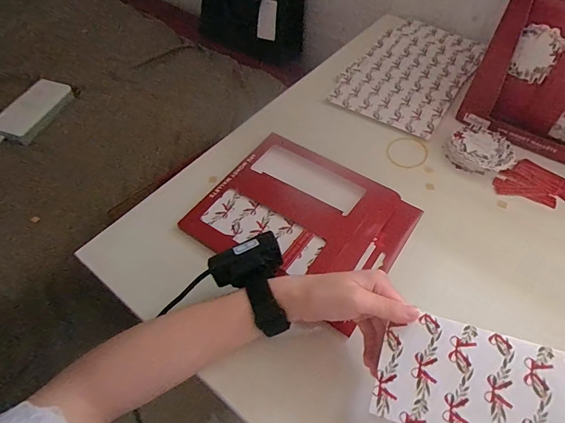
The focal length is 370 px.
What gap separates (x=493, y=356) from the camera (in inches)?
11.15

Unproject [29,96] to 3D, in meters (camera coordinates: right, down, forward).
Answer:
(-0.522, -0.238, 0.761)

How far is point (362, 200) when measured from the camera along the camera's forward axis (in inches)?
17.97

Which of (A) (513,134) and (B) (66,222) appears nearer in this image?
(A) (513,134)

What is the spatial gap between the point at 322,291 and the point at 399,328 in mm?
69

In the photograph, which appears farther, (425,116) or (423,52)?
(423,52)

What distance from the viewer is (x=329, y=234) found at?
42.6 centimetres

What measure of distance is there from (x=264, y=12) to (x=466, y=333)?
2.743 feet

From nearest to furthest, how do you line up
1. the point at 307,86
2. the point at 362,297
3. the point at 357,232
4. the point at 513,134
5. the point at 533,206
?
the point at 362,297
the point at 357,232
the point at 533,206
the point at 513,134
the point at 307,86

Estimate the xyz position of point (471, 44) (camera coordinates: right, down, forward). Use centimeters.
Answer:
(35.5, -31.4, 69.3)

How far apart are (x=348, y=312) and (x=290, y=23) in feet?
2.70

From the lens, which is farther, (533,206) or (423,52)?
(423,52)

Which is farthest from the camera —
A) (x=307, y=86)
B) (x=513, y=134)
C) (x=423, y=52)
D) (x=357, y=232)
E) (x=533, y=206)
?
(x=423, y=52)

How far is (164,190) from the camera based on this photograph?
48.3 centimetres

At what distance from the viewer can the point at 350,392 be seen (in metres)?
0.34

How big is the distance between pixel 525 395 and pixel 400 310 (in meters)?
0.10

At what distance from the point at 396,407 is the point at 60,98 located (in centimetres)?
87.0

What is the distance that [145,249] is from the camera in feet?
1.45

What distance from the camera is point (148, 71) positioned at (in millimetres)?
837

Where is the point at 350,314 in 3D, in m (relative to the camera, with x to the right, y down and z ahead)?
(0.055, 0.084, 0.298)

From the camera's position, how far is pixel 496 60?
48.2 centimetres

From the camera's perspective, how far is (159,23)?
1.22 meters

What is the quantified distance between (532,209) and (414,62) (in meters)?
0.33
